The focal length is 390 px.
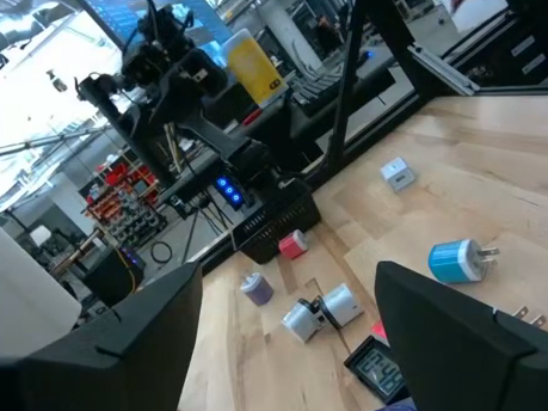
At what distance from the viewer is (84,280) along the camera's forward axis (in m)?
3.964

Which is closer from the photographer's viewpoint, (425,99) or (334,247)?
(334,247)

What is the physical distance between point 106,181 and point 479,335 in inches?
168.69

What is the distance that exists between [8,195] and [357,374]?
4345mm

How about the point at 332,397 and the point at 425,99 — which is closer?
the point at 332,397

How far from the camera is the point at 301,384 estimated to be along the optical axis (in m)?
0.354

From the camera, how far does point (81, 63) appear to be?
12.163 feet

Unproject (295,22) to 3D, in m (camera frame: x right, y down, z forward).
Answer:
(0.218, -1.906, 4.033)

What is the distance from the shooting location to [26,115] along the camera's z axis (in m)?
3.639

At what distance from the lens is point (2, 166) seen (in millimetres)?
3645

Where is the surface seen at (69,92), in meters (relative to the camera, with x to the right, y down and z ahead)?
(-2.027, -1.119, 3.723)

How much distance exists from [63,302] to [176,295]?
0.355m

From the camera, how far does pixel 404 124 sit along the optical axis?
0.731 meters

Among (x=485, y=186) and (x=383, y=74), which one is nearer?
(x=485, y=186)

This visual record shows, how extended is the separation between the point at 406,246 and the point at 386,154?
284 millimetres

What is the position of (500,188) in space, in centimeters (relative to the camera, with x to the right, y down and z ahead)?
(22.8, -1.7, 39.9)

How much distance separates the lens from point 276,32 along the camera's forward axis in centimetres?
399.0

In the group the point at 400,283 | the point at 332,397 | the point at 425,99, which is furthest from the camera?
the point at 425,99

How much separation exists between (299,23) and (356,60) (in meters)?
3.715

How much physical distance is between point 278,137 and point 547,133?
704 millimetres

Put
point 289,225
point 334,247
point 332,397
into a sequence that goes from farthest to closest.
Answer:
point 289,225
point 334,247
point 332,397

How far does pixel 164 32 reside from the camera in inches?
21.96

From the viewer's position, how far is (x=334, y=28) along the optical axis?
4161mm
